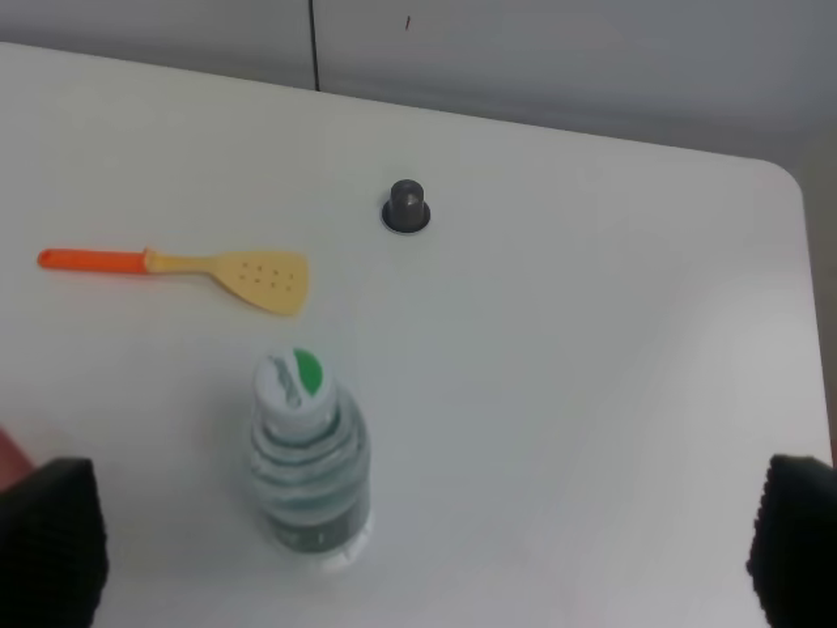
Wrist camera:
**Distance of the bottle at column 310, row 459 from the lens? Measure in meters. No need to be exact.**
about 0.34 m

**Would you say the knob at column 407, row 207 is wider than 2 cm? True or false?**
true

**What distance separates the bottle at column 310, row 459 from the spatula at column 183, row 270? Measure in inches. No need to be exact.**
about 9 in

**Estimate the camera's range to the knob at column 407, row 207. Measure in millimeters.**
about 551 mm

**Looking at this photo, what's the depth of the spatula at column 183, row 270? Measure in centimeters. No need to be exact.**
about 53 cm

